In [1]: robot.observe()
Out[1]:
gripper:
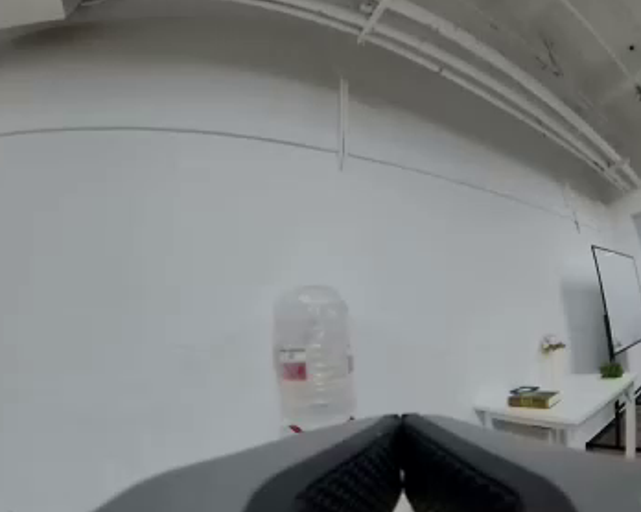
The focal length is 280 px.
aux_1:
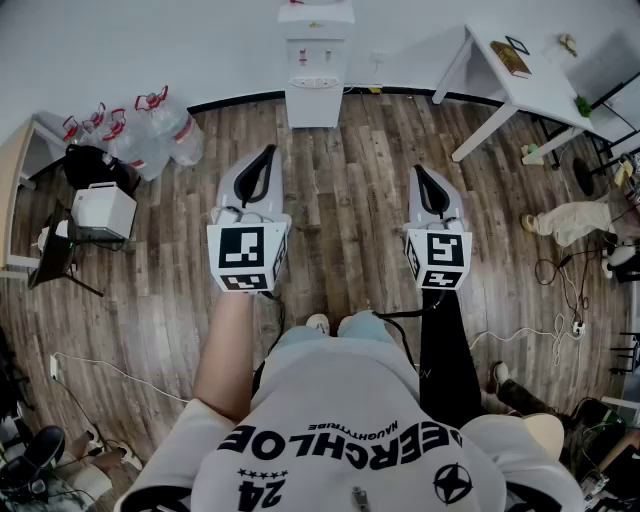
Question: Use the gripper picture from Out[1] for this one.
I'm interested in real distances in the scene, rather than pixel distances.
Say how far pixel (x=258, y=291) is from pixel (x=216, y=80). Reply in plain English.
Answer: Looks like 3.8 feet.

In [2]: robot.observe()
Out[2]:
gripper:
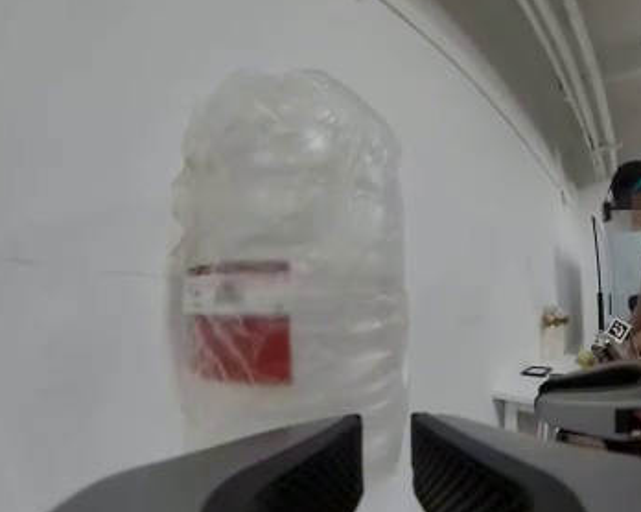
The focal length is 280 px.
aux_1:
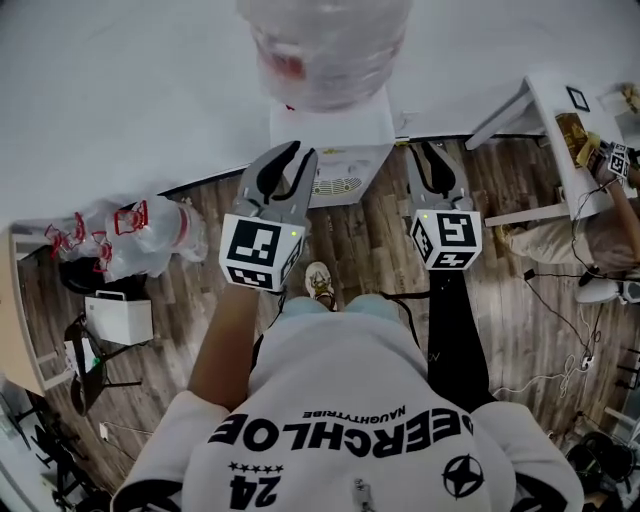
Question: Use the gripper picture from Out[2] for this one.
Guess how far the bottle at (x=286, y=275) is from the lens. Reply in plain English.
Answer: Maybe 0.7 feet.

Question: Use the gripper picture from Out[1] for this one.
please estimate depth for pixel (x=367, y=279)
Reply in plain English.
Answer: 4.1 feet from the camera.

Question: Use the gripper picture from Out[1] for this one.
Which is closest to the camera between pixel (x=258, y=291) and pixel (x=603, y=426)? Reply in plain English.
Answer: Going with pixel (x=258, y=291).

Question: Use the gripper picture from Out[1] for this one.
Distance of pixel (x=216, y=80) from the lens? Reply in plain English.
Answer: It's about 4.6 feet away.

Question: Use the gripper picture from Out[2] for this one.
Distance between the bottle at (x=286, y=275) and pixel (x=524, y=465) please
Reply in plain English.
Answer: approx 0.6 feet

